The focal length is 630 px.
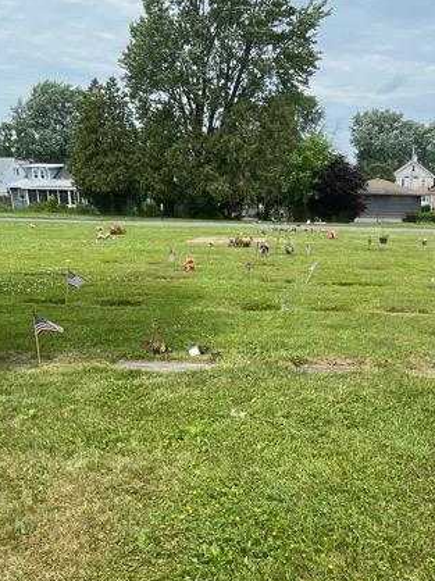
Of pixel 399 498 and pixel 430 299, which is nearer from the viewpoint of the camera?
pixel 399 498

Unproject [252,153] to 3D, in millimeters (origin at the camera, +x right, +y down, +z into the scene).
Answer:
(3061, -10057, 50289)

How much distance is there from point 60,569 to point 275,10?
5522cm

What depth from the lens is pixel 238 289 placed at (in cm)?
1453

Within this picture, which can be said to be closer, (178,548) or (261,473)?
(178,548)

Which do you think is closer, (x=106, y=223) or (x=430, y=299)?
(x=430, y=299)

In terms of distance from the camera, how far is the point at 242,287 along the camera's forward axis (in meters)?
15.0

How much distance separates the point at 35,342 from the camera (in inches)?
361

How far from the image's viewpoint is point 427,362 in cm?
828

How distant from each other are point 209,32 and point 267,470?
52.5m

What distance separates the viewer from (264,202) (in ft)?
184

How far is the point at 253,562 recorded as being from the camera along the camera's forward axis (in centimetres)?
373

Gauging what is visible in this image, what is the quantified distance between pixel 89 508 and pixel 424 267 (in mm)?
17021

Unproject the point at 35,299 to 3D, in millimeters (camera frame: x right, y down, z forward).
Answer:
(-3483, 295, 13405)

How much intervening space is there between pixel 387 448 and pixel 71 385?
148 inches

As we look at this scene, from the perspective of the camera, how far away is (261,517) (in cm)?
423

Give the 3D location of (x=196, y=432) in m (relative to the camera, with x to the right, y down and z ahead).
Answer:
(-0.18, 1.36, 5.91)

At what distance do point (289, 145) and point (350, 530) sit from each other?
4926 cm

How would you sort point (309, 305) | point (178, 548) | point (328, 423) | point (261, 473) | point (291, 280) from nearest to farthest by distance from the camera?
point (178, 548) → point (261, 473) → point (328, 423) → point (309, 305) → point (291, 280)

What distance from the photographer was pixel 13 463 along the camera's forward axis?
5.34 metres

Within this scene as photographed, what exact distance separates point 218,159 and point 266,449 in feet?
156

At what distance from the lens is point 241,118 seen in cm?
5221

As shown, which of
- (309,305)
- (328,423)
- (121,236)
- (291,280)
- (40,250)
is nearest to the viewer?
(328,423)
